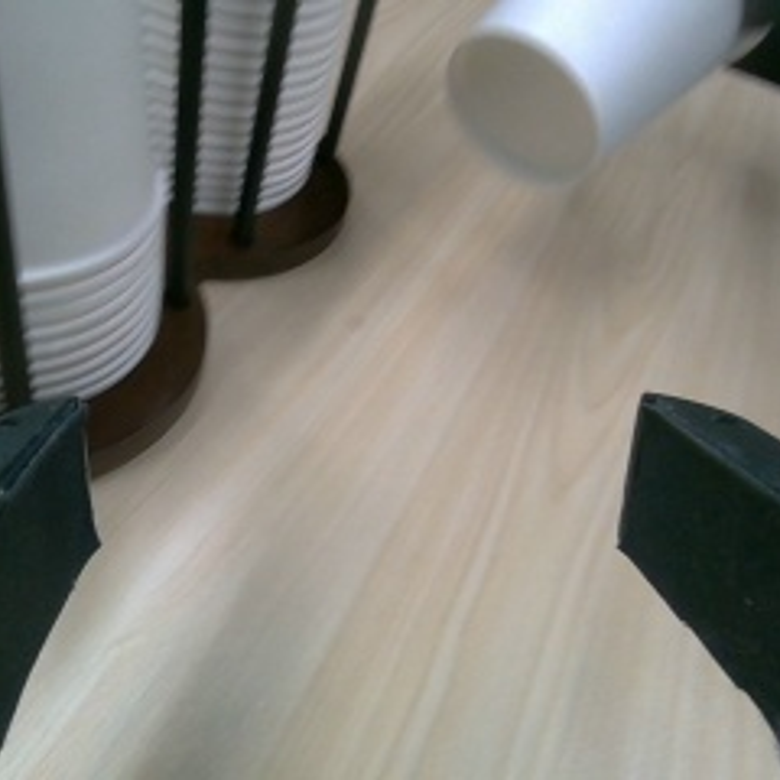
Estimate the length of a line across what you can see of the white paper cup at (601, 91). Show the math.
Actual size ≈ 6.8 cm
Edge pixels: (450, 91), (684, 91)
Apparent size = 684 - 450 = 234 px
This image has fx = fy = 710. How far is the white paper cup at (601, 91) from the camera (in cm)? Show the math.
Distance from the camera = focal length · actual size / apparent size = 710 · 6.8 / 234 = 20.6 cm
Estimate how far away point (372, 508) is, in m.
0.189
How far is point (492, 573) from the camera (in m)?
0.182
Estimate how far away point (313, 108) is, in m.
0.230
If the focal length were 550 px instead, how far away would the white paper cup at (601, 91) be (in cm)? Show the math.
Distance from the camera = focal length · actual size / apparent size = 550 · 6.8 / 234 = 16.0 cm
